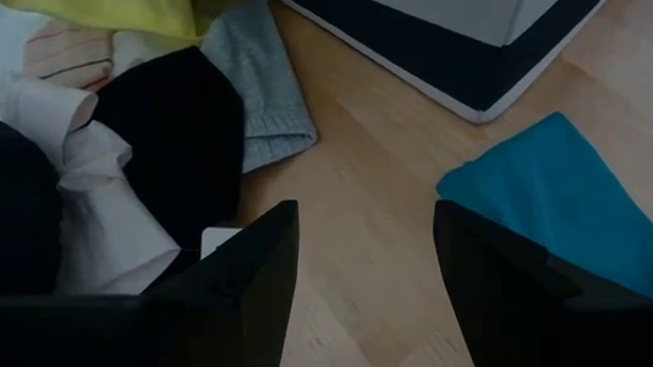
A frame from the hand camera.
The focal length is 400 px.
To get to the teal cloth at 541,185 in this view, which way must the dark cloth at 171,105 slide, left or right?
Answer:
right
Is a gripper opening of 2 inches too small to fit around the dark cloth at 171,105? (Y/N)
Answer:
Y
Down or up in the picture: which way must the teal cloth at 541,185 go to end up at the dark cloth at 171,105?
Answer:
up
